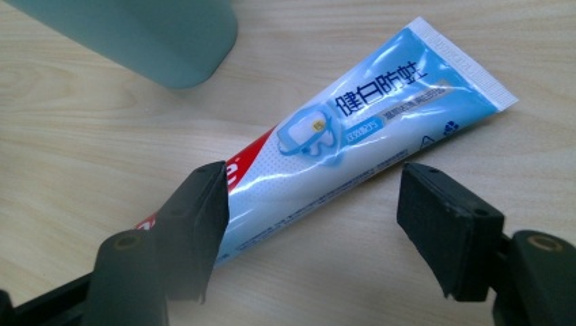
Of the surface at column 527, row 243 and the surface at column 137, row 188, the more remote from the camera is the surface at column 137, row 188.
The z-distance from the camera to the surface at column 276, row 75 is 0.17 m.
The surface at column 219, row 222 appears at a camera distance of 0.09 m.
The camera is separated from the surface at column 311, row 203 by 0.13 m.
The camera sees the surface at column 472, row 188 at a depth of 0.12 m.
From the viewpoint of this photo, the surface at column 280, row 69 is 0.17 m away.
